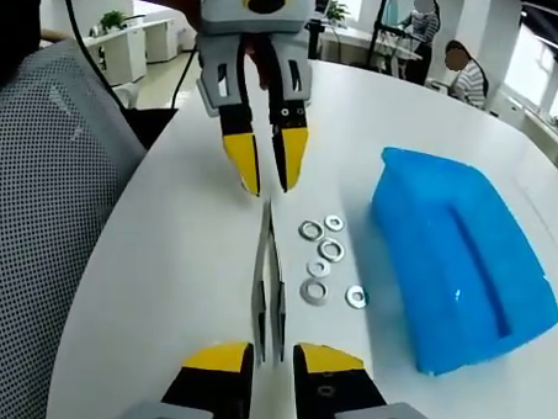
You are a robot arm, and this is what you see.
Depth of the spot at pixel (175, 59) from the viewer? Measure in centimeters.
343.8 centimeters
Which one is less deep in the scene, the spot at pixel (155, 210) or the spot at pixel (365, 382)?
the spot at pixel (365, 382)
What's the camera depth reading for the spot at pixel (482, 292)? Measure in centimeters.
15.9 centimeters
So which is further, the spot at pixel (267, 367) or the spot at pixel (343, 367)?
the spot at pixel (267, 367)
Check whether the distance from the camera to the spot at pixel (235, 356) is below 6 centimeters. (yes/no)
no
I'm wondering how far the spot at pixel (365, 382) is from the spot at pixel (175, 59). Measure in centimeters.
450.3 centimeters
